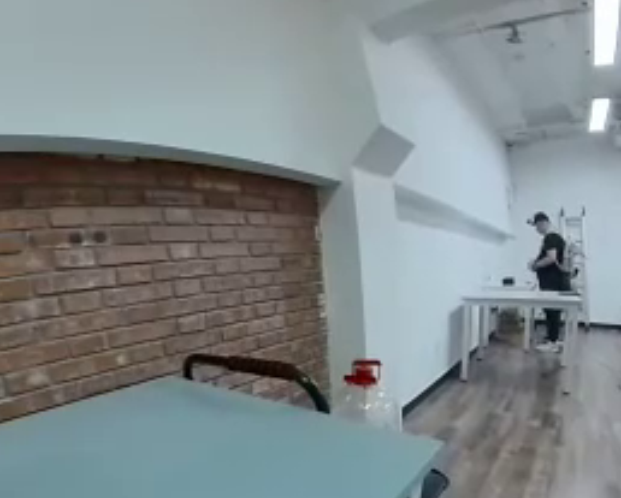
* **the surface at (71, 489) depth estimate:** 35 centimetres
* **camera depth of the surface at (429, 415):** 248 centimetres
* **d(the surface at (494, 241), the surface at (379, 285)):** 402 centimetres
* **spatial distance the surface at (429, 415) to the surface at (220, 321):** 197 centimetres
